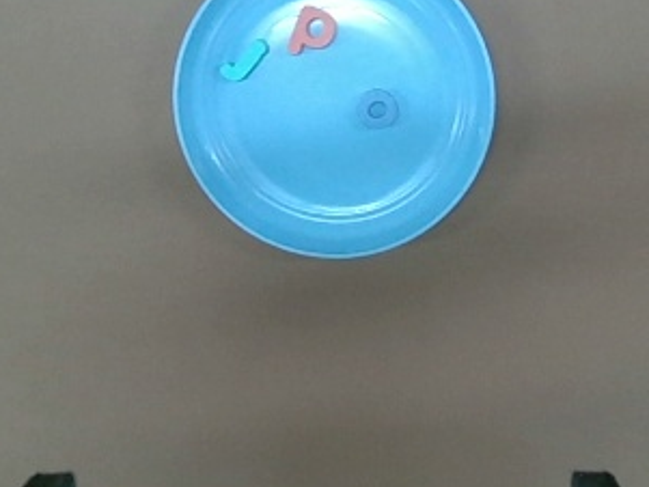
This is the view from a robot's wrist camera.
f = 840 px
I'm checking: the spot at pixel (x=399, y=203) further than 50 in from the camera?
No
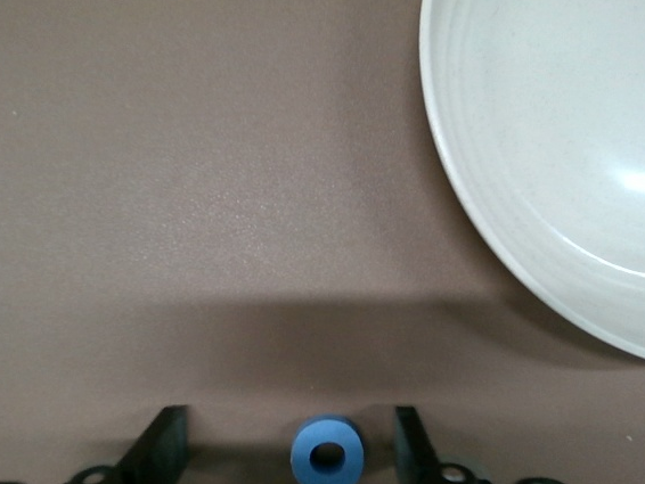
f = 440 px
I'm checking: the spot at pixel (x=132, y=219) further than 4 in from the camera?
Yes
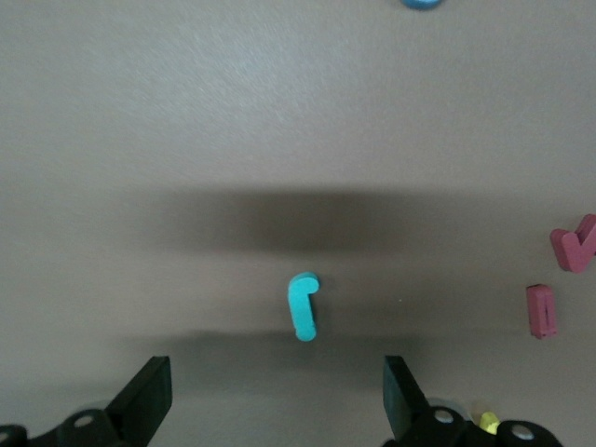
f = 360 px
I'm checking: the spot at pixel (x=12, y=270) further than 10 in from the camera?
No
